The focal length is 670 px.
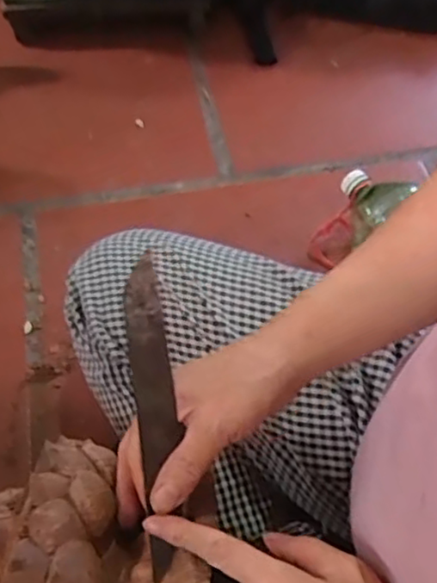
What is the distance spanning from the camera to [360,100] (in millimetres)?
1003

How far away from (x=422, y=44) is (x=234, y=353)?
2.759ft

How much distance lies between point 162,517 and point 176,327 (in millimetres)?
189

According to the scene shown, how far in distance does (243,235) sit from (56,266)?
0.744 feet

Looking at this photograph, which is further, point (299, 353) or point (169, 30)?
point (169, 30)

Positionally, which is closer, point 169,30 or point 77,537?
point 77,537

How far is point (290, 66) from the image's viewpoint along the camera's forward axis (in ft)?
3.37

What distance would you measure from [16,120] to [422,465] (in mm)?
755

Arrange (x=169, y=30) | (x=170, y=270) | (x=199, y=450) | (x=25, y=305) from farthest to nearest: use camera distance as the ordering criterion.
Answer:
(x=169, y=30) → (x=25, y=305) → (x=170, y=270) → (x=199, y=450)

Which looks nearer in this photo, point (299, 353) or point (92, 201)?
point (299, 353)

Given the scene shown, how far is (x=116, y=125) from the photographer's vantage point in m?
0.91

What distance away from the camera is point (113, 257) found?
1.954 ft

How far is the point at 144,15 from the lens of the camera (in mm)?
990

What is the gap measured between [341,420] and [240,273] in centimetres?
14.8

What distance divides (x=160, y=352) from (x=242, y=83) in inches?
27.61

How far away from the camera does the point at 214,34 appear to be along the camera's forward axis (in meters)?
1.03

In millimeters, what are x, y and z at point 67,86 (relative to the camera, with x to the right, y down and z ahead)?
(-211, -283, 943)

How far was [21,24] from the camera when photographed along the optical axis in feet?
3.19

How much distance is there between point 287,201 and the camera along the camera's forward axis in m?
0.85

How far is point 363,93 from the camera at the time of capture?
3.307 feet

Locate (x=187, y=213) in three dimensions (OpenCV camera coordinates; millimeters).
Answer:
(-40, -95, 836)

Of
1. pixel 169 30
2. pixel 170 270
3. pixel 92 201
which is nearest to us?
pixel 170 270

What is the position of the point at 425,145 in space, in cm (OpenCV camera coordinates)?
(28.1, -19.7, 96.8)
